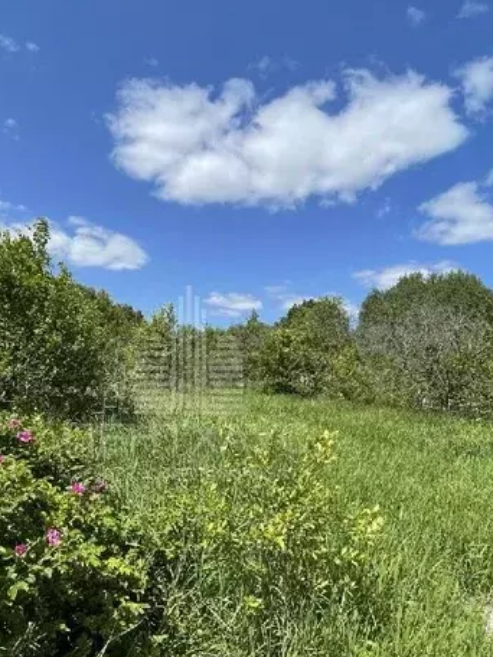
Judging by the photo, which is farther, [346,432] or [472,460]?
[346,432]

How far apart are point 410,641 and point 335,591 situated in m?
0.33

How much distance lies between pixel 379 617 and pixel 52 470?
1721mm

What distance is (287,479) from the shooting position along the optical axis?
2822mm

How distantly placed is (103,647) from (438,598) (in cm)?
166

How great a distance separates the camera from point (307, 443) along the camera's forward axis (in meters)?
2.86

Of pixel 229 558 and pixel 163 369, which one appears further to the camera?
pixel 163 369

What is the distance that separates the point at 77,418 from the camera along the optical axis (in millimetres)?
4916

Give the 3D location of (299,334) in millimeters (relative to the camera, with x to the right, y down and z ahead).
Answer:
(1543, 288, 16319)

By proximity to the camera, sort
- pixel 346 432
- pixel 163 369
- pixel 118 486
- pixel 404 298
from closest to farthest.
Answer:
pixel 118 486 < pixel 346 432 < pixel 163 369 < pixel 404 298

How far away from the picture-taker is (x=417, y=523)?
11.7 feet

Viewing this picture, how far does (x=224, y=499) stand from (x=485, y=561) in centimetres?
184

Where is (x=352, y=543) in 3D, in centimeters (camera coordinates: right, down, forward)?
(52, 108, 258)

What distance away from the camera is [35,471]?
99.0 inches

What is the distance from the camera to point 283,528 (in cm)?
225

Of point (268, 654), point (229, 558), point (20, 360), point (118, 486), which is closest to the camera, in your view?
point (268, 654)

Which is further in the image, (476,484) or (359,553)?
(476,484)

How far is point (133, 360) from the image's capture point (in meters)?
7.33

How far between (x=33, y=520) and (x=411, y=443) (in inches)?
236

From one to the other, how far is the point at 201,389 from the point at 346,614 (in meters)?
8.87

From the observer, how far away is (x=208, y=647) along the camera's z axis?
1945 mm

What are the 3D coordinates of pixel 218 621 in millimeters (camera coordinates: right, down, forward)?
(-117, 1230, 2064)

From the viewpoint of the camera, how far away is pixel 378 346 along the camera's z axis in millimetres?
18715
